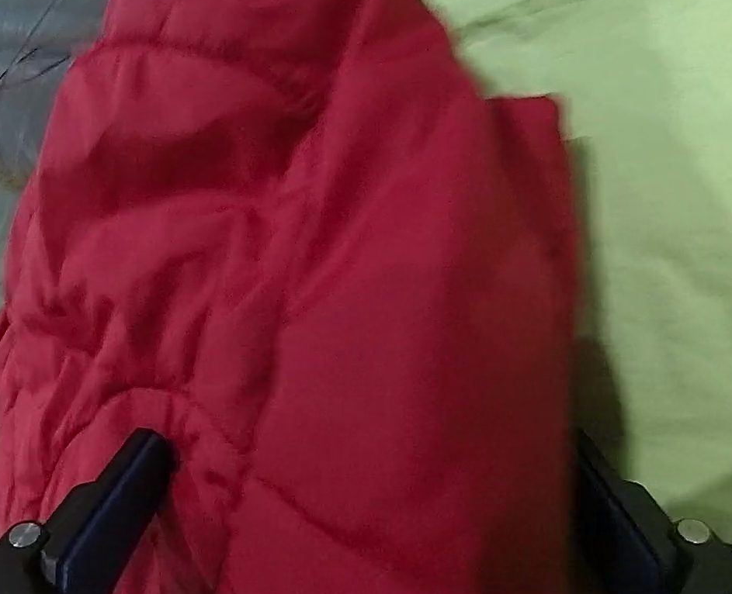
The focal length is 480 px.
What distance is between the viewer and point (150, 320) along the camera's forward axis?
106 millimetres

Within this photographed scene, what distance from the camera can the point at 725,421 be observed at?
71 mm

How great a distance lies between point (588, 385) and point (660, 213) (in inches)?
1.65

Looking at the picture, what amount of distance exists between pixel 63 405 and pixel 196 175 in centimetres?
8.4

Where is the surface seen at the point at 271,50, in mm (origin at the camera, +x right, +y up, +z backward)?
(-21, 57, -98)

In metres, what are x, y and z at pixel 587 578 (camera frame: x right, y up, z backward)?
(0.047, -0.060, -0.081)

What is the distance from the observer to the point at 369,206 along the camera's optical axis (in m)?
0.086

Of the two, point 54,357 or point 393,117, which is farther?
point 54,357

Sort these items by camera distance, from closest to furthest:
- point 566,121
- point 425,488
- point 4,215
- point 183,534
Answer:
point 425,488
point 183,534
point 566,121
point 4,215

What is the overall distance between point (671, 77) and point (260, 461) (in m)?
0.127

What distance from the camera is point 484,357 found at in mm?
75

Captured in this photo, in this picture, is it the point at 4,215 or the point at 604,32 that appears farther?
the point at 4,215

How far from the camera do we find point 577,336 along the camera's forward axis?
0.103 metres

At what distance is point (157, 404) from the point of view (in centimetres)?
10.4

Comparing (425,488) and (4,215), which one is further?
(4,215)

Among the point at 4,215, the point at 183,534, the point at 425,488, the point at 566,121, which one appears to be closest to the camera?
the point at 425,488

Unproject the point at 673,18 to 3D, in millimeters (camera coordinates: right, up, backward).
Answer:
(80, 72, -89)

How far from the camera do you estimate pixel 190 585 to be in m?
0.086

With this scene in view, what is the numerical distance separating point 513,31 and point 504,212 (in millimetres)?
85

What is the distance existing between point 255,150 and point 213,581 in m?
0.095

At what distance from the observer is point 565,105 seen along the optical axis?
4.46 inches

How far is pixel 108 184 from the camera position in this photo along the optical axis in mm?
112

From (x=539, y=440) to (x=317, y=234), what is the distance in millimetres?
55
